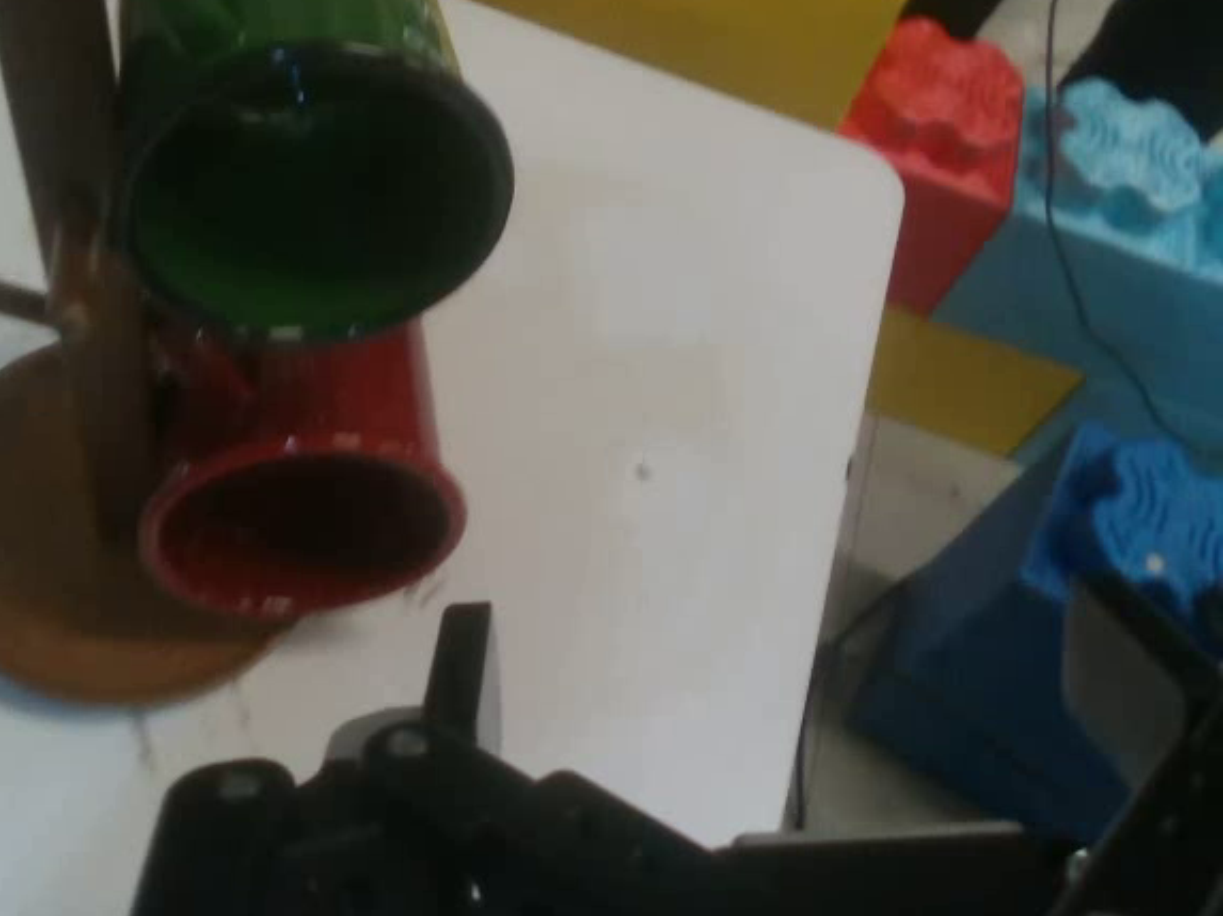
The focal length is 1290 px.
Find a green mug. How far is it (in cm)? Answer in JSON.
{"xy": [314, 182], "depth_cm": 34.4}
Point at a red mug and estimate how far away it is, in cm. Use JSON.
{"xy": [306, 498], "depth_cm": 46.0}
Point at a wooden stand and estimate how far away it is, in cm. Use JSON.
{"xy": [50, 594], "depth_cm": 44.4}
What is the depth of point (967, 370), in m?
1.185
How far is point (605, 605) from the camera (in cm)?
50.0
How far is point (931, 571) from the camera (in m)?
1.079
